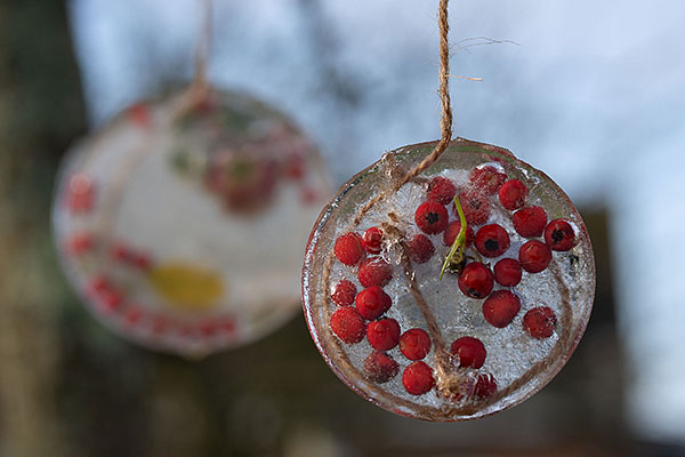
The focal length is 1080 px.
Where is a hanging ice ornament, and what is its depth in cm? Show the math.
Pixel: (449, 282)
Edges: (305, 312), (590, 250)
Size in pixels = √((590 − 305)² + (312 − 250)²) = 292 px
Real size ≈ 8.5 cm
Distance = focal length × real size ÷ size in pixels = 1080 × 8.5 ÷ 292 = 31.4 cm
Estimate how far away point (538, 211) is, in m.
0.31
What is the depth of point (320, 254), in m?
0.32
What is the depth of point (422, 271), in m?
0.32
